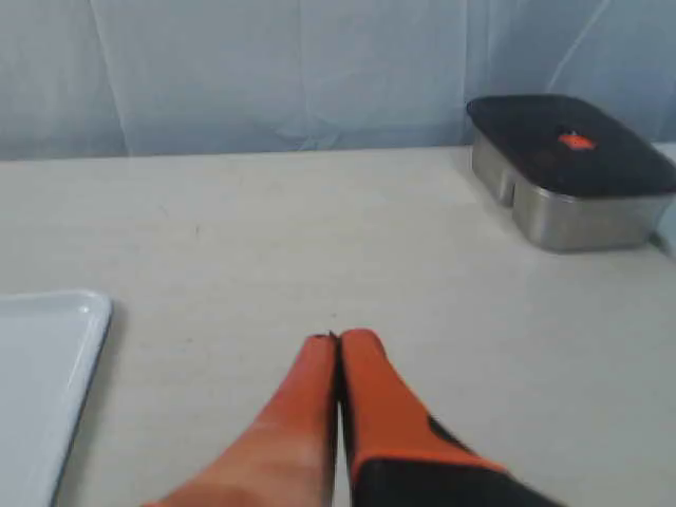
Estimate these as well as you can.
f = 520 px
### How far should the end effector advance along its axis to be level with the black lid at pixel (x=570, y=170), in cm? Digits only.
36.7

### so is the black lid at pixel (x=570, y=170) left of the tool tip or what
No

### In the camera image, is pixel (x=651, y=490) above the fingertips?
No

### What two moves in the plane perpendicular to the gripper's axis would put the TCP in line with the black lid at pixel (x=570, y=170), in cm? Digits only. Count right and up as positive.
[21.7, -4.1]

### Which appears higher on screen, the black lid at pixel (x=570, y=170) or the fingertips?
The black lid at pixel (x=570, y=170)

